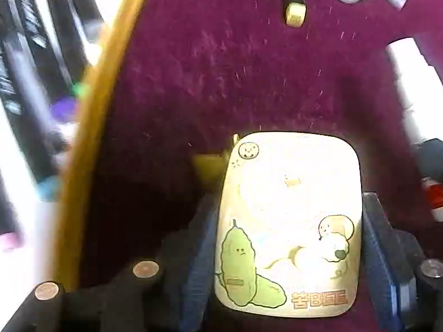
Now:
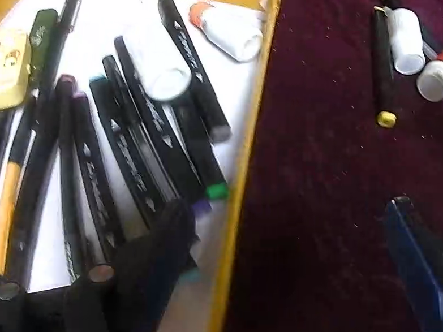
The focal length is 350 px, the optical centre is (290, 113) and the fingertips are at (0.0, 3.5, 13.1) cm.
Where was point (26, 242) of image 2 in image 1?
out of view
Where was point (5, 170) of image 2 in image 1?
out of view
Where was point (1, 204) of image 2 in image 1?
out of view
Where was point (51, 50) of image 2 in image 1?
out of view
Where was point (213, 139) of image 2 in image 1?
[86, 36]
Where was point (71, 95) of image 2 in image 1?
out of view
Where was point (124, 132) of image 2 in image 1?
[1, 41]
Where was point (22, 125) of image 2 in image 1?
out of view
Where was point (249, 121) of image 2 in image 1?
[127, 15]
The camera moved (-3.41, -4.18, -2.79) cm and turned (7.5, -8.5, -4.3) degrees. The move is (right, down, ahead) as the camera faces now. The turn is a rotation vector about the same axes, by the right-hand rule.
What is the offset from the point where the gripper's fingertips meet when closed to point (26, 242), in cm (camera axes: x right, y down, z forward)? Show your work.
Same point in image 1: out of view, so can't triangulate
Estimated depth ≈ 13.9 cm
Right of the camera ≈ -14.2 cm
Down from the camera ≈ 7.0 cm
From the fingertips = (right, down, depth) − fingertips = (-14.2, 7.0, 13.9) − (0.0, 3.5, 13.1) = (-14.2, 3.5, 0.8) cm
Would the fingertips close on that exact spot? no
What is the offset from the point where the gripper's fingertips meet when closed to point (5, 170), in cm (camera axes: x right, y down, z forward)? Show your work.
Same point in image 1: out of view, so can't triangulate
Estimated depth ≈ 15.7 cm
Right of the camera ≈ -17.2 cm
Down from the camera ≈ 3.4 cm
From the fingertips = (right, down, depth) − fingertips = (-17.2, 3.4, 15.7) − (0.0, 3.5, 13.1) = (-17.2, -0.1, 2.6) cm
Would the fingertips close on that exact spot? no
